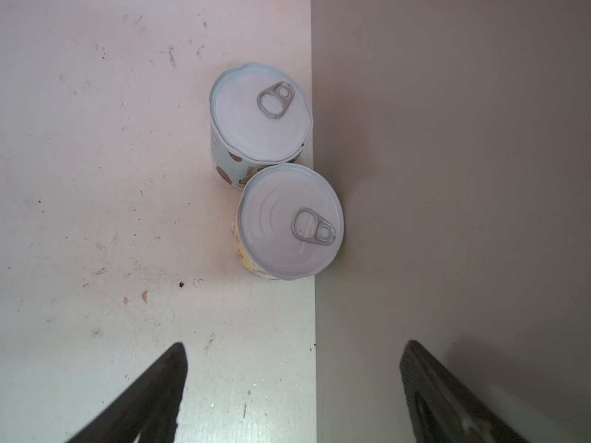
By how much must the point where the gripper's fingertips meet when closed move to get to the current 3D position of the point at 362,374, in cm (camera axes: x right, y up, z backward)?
(4.2, -3.6, -5.5)

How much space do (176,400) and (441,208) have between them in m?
0.124

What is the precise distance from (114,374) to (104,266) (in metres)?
0.070

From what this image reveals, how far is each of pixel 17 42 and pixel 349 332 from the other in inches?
12.89

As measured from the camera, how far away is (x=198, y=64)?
0.233 m

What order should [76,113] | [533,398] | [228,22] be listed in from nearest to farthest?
1. [533,398]
2. [76,113]
3. [228,22]

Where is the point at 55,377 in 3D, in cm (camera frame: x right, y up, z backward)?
(-15.7, -9.5, -16.1)

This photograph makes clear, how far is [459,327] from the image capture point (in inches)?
3.72

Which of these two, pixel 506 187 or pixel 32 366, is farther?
pixel 32 366

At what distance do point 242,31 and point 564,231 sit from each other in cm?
29.6

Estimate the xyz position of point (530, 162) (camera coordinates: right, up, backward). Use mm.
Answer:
(71, 17, -75)

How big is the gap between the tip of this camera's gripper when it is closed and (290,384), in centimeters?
13.1

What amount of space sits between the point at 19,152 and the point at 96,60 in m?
0.092

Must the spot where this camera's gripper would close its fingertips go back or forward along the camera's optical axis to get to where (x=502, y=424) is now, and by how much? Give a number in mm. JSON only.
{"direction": "back", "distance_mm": 32}

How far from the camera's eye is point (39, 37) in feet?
0.644

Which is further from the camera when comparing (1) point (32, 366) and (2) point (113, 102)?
(2) point (113, 102)

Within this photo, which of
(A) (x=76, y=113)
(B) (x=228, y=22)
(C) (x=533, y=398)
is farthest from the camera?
(B) (x=228, y=22)

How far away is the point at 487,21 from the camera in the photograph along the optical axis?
0.090 m

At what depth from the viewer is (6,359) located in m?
0.156

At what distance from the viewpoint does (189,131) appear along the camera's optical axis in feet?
0.717

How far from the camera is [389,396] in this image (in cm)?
12.7

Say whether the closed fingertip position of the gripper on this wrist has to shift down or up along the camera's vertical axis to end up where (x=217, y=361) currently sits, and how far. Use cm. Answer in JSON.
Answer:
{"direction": "down", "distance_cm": 5.1}

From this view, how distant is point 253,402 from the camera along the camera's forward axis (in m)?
0.192

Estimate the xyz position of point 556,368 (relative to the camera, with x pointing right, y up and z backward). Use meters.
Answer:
(0.070, -0.037, -0.068)

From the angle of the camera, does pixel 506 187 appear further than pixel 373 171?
No

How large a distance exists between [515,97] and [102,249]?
0.243m

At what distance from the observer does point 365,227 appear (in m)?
0.157
